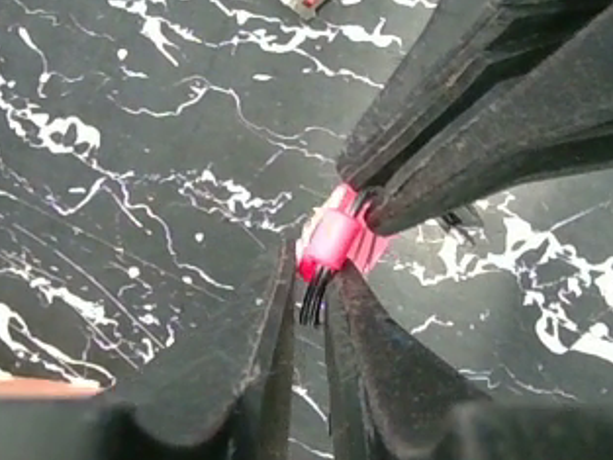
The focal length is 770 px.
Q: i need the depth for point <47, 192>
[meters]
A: Its depth is about 0.492 meters.
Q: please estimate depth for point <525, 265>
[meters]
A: Depth: 0.409 meters.
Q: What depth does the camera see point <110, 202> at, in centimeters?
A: It's about 47.9 centimeters away.
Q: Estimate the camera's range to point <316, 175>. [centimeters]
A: Point <316, 175> sits about 44.1 centimeters away.
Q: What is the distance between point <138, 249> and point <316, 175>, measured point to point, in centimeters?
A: That's roughly 12.2 centimeters.
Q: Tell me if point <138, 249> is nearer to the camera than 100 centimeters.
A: Yes
